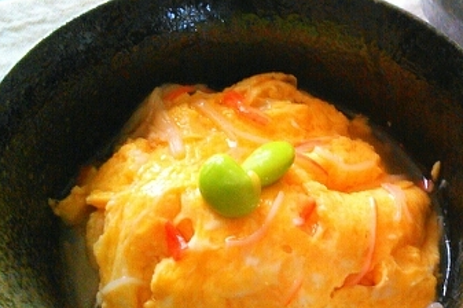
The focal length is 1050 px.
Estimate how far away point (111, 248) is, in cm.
24.0
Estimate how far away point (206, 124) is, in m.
0.262
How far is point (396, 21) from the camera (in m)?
0.263
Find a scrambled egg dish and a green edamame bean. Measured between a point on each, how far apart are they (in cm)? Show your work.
Scrambled egg dish: at (258, 263), depth ≈ 23.2 cm
Green edamame bean: at (228, 186), depth ≈ 23.1 cm
Gap across the image ≈ 1.8 cm
Depth gap = 23.2 − 23.1 = 0.1 cm
Total distance = √(gap across the image² + depth gap²) = √(1.8² + 0.1²) = 1.8 cm
